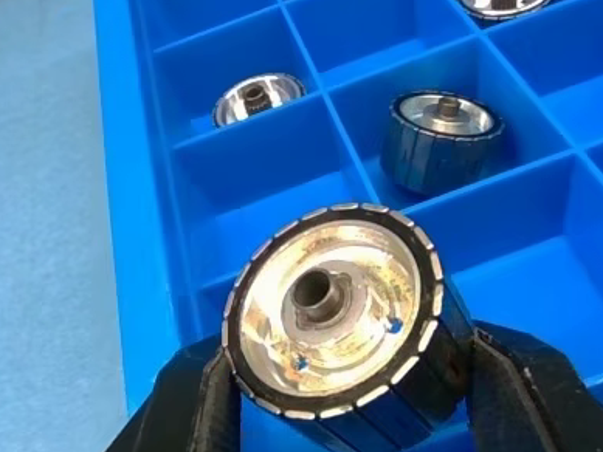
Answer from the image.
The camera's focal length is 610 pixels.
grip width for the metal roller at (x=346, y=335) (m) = 0.034
